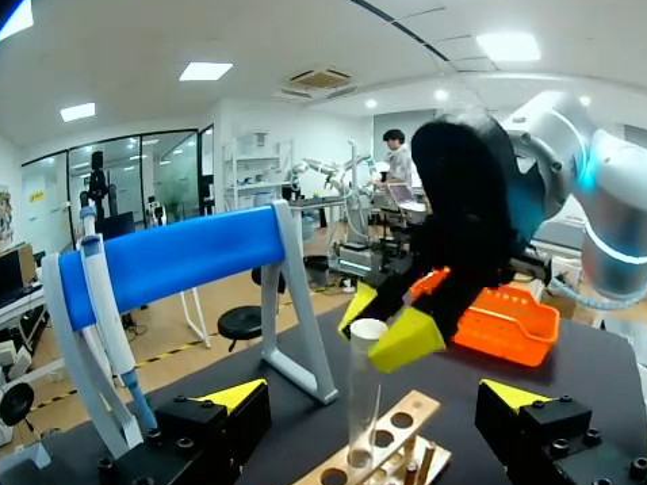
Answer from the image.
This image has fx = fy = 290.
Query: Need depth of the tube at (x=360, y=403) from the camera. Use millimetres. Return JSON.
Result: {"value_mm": 161}
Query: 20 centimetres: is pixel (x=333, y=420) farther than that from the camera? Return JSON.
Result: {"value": true}
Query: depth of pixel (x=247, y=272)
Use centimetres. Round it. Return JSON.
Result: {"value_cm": 334}
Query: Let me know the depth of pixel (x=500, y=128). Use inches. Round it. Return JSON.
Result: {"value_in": 5}
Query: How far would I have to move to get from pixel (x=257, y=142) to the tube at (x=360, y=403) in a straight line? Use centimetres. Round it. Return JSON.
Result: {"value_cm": 490}
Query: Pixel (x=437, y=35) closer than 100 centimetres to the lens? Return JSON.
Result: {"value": false}
